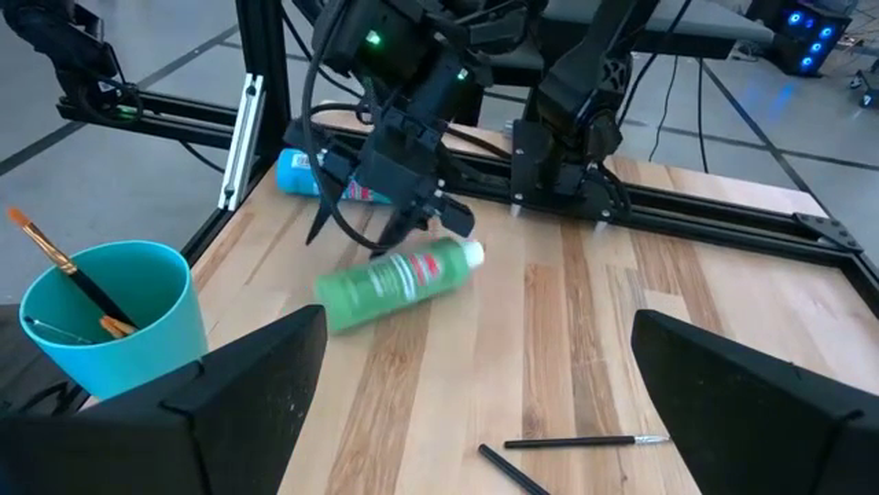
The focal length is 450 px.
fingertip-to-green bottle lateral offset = 6.7cm left
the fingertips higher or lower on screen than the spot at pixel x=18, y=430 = Higher
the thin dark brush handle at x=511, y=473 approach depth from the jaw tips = 14.8cm
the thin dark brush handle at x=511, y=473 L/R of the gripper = Right
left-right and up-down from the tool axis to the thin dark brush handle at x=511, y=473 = 4.1cm right / 20.8cm down
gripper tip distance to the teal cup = 25.3cm
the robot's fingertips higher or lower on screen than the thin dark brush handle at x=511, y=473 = Higher
